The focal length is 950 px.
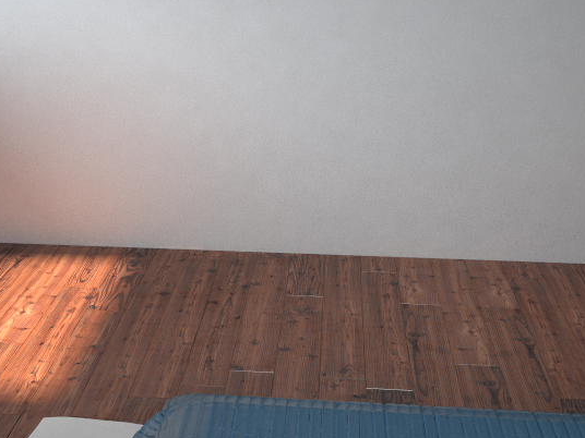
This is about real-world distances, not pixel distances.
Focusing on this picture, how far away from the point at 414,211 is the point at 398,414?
5.53ft

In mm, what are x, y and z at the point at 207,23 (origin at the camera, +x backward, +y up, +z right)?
(-3623, 743, -324)

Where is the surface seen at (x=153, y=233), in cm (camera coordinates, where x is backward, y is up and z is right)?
(-392, -6, -56)

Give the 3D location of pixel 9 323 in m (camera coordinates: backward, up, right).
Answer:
(-3.29, -0.34, -0.94)

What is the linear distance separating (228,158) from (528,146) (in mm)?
1150

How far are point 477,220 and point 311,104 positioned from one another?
78 cm

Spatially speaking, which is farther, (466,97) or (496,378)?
(466,97)

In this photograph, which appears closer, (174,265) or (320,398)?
(320,398)

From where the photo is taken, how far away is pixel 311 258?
3.86 meters

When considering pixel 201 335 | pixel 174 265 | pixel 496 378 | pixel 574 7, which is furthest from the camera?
pixel 174 265

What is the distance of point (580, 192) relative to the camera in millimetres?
3763

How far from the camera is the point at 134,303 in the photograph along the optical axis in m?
3.45

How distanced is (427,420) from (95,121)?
6.77ft

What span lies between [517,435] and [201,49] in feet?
6.62

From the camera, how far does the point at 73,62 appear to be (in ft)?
12.1

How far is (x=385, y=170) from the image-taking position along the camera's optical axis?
3.78 m

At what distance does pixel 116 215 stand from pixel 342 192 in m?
0.91

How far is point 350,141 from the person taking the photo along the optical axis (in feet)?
12.3

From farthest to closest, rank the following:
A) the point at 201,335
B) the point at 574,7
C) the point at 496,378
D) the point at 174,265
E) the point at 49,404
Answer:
the point at 174,265, the point at 574,7, the point at 201,335, the point at 496,378, the point at 49,404

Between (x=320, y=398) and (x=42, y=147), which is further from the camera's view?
(x=42, y=147)

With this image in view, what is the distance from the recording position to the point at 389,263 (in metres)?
3.83

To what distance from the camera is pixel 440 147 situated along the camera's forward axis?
3734mm

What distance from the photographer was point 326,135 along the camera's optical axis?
3744 millimetres
